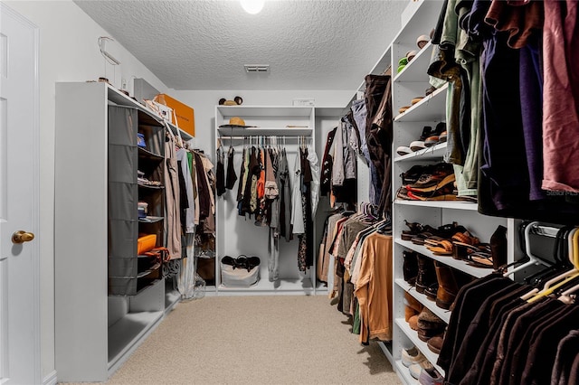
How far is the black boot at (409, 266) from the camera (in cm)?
180.2
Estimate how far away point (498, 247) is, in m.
1.10
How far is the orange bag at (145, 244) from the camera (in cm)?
208.8
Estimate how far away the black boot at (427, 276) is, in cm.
161.3
